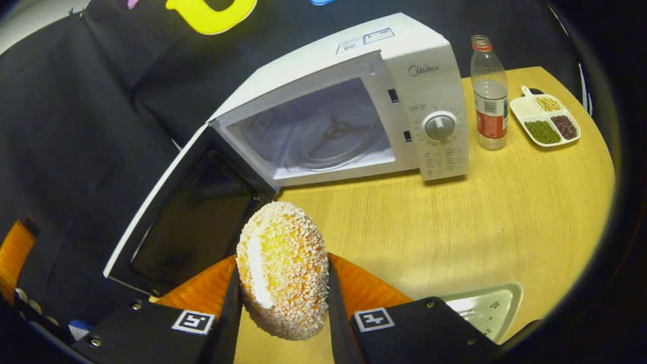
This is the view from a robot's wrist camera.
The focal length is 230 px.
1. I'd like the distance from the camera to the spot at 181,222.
283 millimeters from the camera.
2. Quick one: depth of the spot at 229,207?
The camera is 374 millimeters from the spot at 229,207.
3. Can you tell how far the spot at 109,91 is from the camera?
Approximately 563 millimeters.
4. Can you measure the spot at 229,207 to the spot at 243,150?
I get 126 millimeters.
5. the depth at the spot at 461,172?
About 312 millimeters from the camera.
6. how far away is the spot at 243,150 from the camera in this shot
Maybe 399 millimeters.
